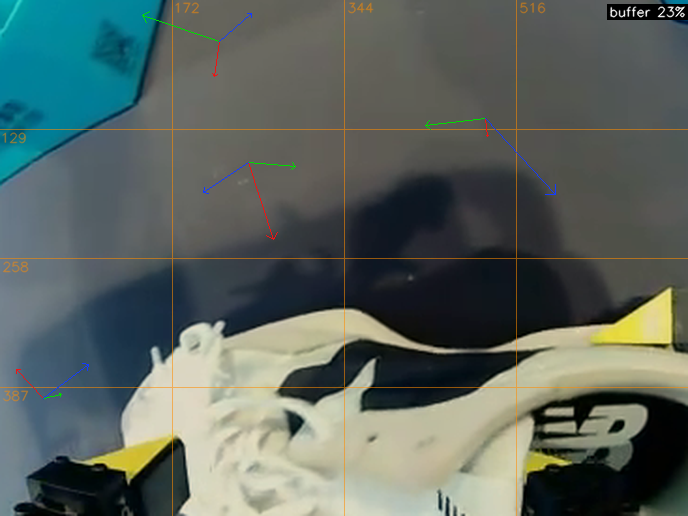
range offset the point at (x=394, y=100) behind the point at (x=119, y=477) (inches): 5.6
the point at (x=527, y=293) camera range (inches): 6.8
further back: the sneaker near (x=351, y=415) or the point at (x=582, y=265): point at (x=582, y=265)
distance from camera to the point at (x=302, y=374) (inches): 5.6
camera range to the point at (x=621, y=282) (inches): 6.2
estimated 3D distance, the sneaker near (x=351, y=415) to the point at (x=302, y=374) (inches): 1.5
